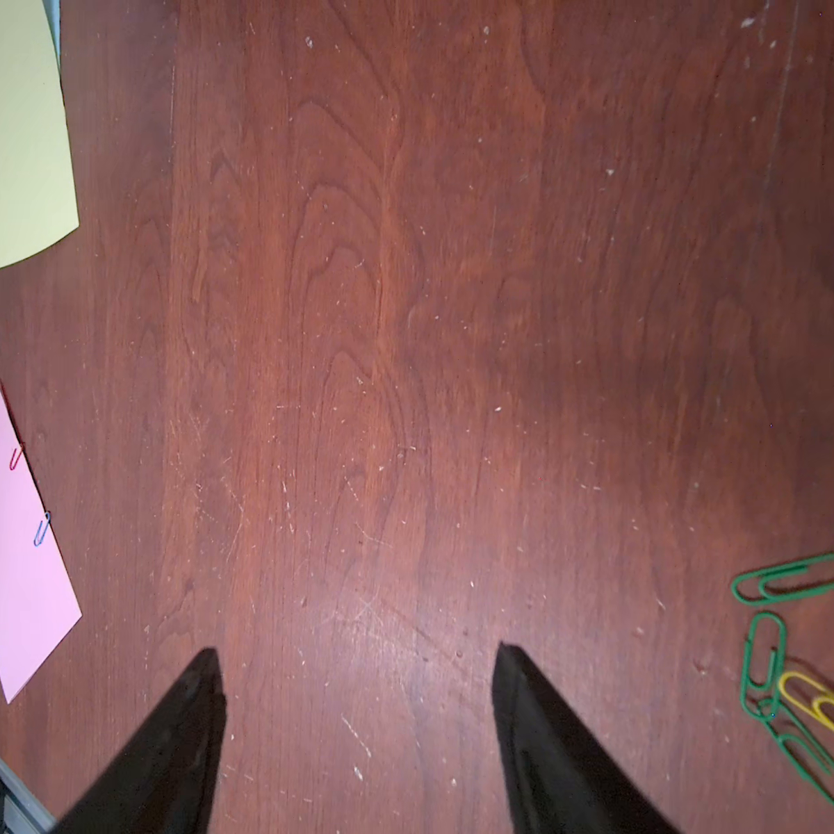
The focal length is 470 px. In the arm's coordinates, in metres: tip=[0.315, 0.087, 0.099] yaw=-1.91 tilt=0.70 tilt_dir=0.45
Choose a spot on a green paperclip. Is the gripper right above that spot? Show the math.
Green paperclip: pixel (791, 568)
Going straight down, the gripper lands at: (491, 559)
Gap right in the image ≈ 0.083 m
Gap up in the image ≈ 0.011 m
Image right, in the arm's axes = (cos(yaw), sin(yaw)) = (cos(-1.91), sin(-1.91)) = (-0.333, -0.943)
Image up, in the arm's axes = (-sin(yaw), cos(yaw)) = (0.943, -0.333)
Move = gap right · image right + gap up · image up = 0.083 · (-0.333, -0.943) + 0.011 · (0.943, -0.333) = (-0.017, -0.082) m
New position = tip + move = (0.315, 0.087) + (-0.017, -0.082) = (0.298, 0.005) m
Distance to move = √((-0.017)² + (-0.082)²) = 0.084 m
Lined up (within 0.02 m)? 0.084 ≥ 0.02, so no
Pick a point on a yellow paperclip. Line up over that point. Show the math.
Yellow paperclip: pixel (828, 696)
Going straight down, the gripper lands at: (491, 559)
Gap right in the image ≈ 0.090 m
Gap up in the image ≈ -0.019 m
Image right, in the arm's axes = (cos(yaw), sin(yaw)) = (cos(-1.91), sin(-1.91)) = (-0.333, -0.943)
Image up, in the arm's axes = (-sin(yaw), cos(yaw)) = (0.943, -0.333)
Move = gap right · image right + gap up · image up = 0.090 · (-0.333, -0.943) + (-0.019) · (0.943, -0.333) = (-0.048, -0.079) m
New position = tip + move = (0.315, 0.087) + (-0.048, -0.079) = (0.267, 0.008) m
Distance to move = √((-0.048)² + (-0.079)²) = 0.092 m
Lined up already (within 0.02 m)? 0.092 ≥ 0.02, so no
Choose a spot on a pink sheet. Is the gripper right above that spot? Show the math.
Pink sheet: pixel (21, 583)
Going straight down, the gripper lands at: (491, 559)
Gap right in the image ≈ -0.372 m
Gap up in the image ≈ -0.078 m
Image right, in the arm's axes = (cos(yaw), sin(yaw)) = (cos(-1.91), sin(-1.91)) = (-0.333, -0.943)
Image up, in the arm's axes = (-sin(yaw), cos(yaw)) = (0.943, -0.333)
Move = gap right · image right + gap up · image up = -0.372 · (-0.333, -0.943) + (-0.078) · (0.943, -0.333) = (0.050, 0.377) m
New position = tip + move = (0.315, 0.087) + (0.050, 0.377) = (0.365, 0.464) m
Distance to move = √(0.050² + 0.377²) = 0.380 m
Lined up (within 0.02 m)? 0.380 ≥ 0.02, so no
